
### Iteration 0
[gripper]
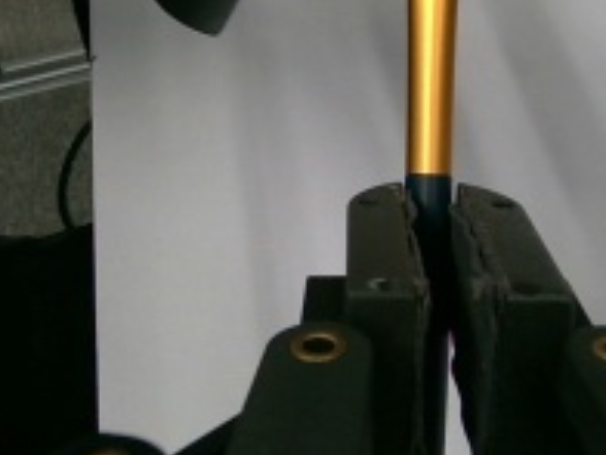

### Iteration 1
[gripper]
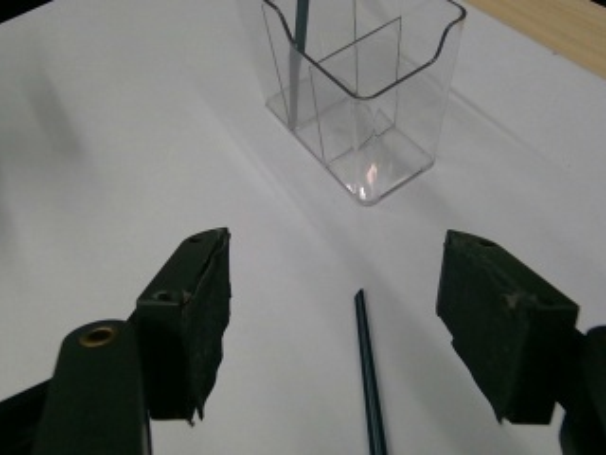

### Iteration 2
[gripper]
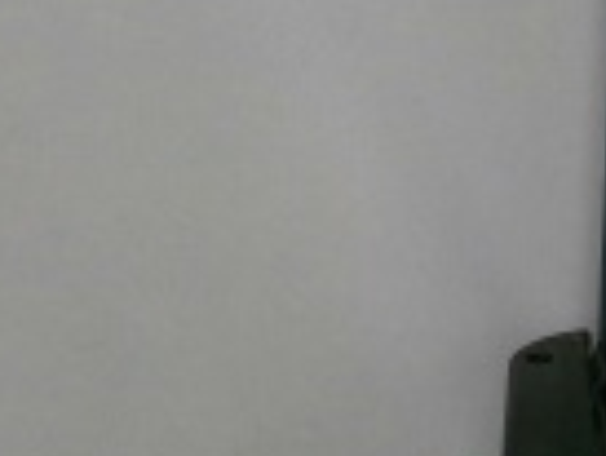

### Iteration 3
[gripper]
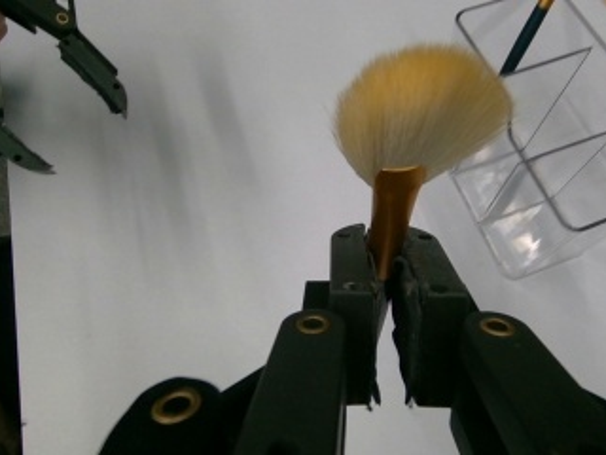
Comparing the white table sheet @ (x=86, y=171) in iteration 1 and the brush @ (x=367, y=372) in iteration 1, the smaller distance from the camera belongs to the brush.
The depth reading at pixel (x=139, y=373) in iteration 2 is 0.117 m.
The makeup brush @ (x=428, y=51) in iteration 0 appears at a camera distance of 0.085 m.
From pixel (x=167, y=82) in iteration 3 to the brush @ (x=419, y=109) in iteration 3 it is 0.322 m.
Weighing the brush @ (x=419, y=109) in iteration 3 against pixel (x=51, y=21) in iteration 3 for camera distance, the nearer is the brush @ (x=419, y=109) in iteration 3.
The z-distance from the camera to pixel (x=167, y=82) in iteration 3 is 0.350 m.
